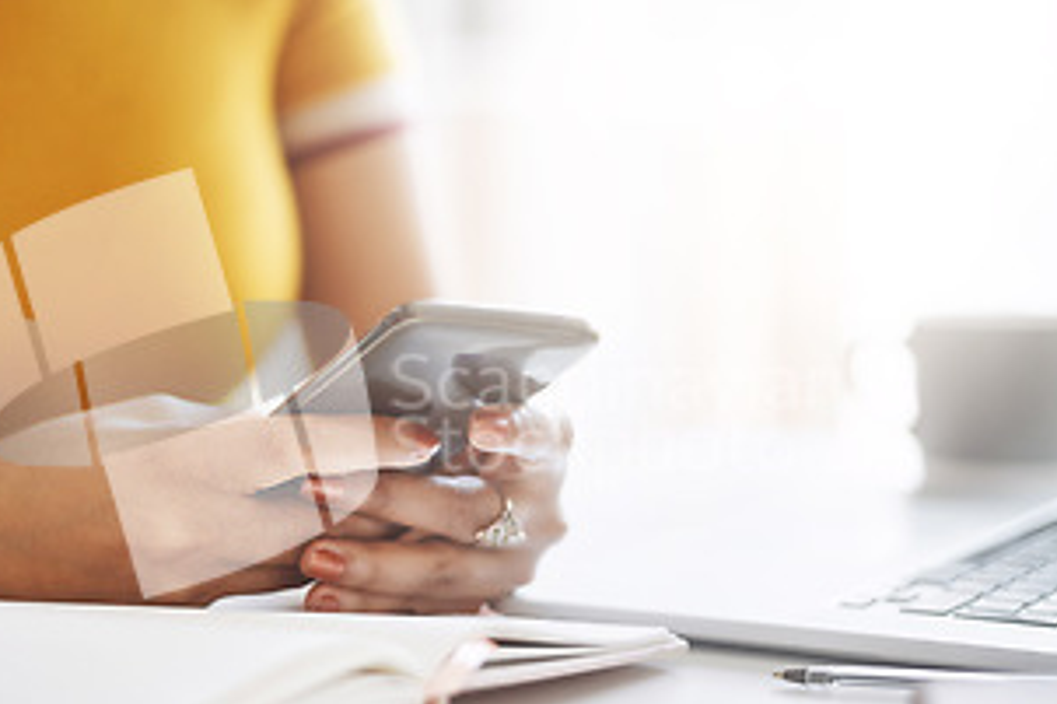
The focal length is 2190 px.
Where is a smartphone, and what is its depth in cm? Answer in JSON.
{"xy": [446, 366], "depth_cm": 64.7}
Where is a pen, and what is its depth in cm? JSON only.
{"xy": [880, 677], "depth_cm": 59.0}
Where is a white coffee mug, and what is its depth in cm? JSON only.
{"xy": [1002, 387], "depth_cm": 91.2}
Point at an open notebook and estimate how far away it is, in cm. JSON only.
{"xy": [40, 695], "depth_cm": 51.6}
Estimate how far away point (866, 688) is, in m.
0.595
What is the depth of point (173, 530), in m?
0.665
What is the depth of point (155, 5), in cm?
92.6
